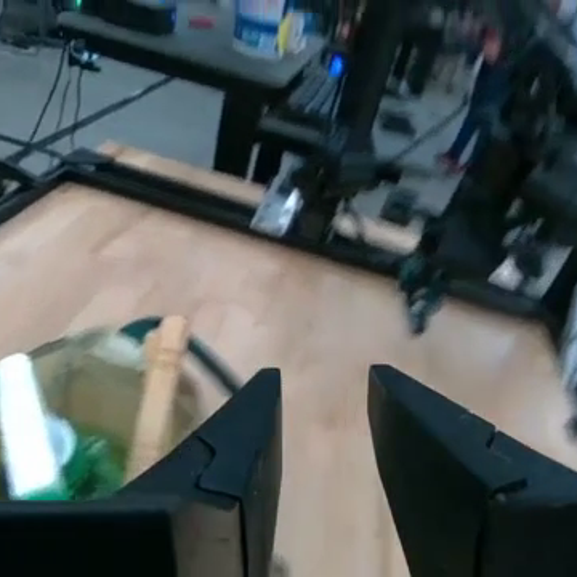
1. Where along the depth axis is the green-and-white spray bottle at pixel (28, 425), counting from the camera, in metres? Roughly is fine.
0.19
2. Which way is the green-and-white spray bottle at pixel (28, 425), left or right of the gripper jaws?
left
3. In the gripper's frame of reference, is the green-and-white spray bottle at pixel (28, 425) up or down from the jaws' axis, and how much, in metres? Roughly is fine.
down: 0.06
